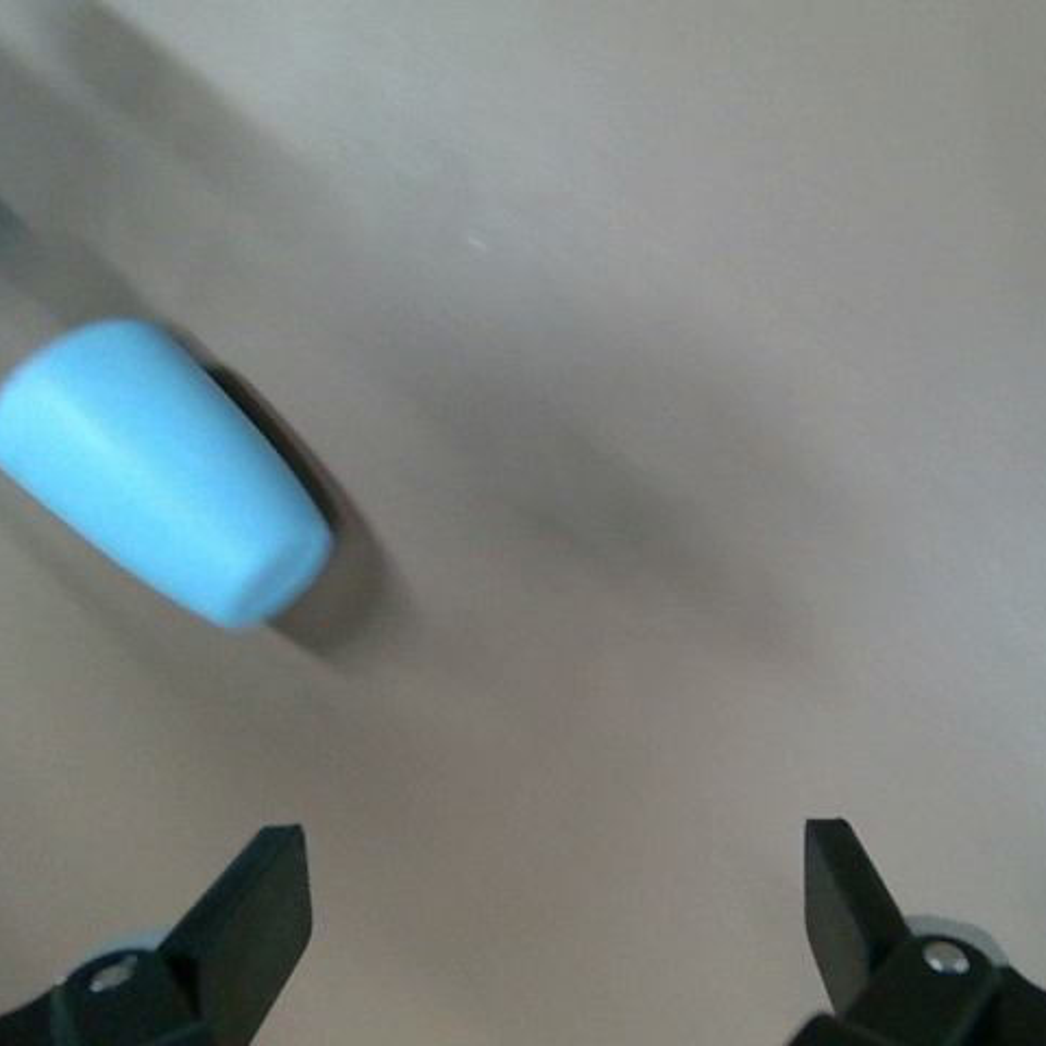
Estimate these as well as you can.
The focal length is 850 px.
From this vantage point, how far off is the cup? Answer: 11.1 inches
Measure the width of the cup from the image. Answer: 2.7 inches
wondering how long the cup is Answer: 4.8 inches
